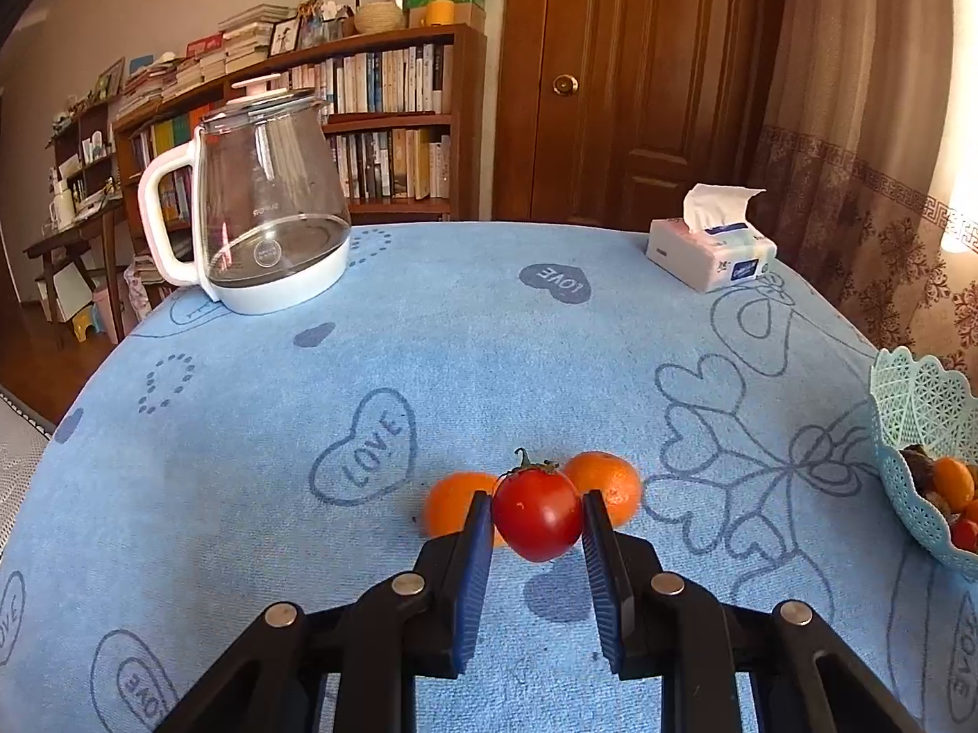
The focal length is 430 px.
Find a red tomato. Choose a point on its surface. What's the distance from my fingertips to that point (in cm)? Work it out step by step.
Where the fingertips would meet: pixel (536, 504), depth: about 13.1 cm
Red tomato: pixel (535, 504), depth: about 11.0 cm
Forward = object depth - fingertip depth = 11.0 - 13.1 = -2.1 cm
Right of the fingertips: about 0.0 cm
Down from the fingertips: about -0.6 cm
Total distance = sqrt(forward^2 + right^2 + down^2) = sqrt((-2.1)^2 + 0.0^2 + (-0.6)^2) = 2.2 cm
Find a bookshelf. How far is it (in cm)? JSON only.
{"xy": [462, 122], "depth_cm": 97.9}
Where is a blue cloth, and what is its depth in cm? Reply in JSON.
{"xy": [234, 463], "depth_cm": 19.7}
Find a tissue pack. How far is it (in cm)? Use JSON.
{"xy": [728, 254], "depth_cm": 37.7}
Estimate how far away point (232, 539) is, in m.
0.164
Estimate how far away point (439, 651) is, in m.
0.065
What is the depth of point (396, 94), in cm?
93.6
